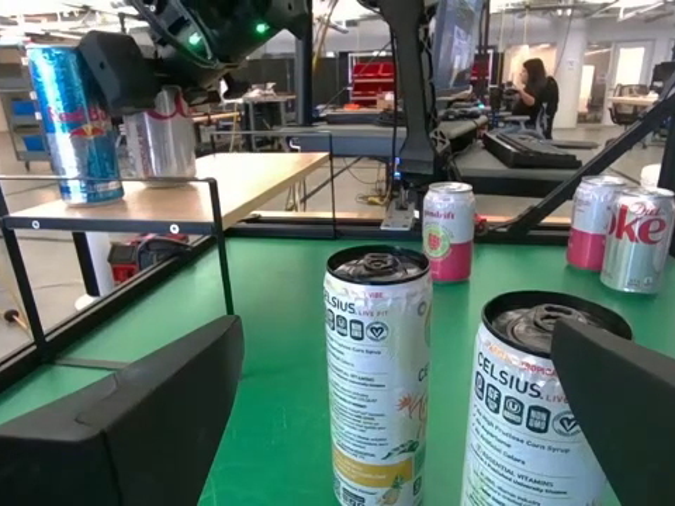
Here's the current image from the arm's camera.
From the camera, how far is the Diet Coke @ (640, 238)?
507 mm.
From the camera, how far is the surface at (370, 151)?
837 mm.
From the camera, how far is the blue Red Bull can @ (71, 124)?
393 mm.
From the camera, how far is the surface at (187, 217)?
374 mm.
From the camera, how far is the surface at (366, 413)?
216 mm.
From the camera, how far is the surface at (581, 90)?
3750 mm.
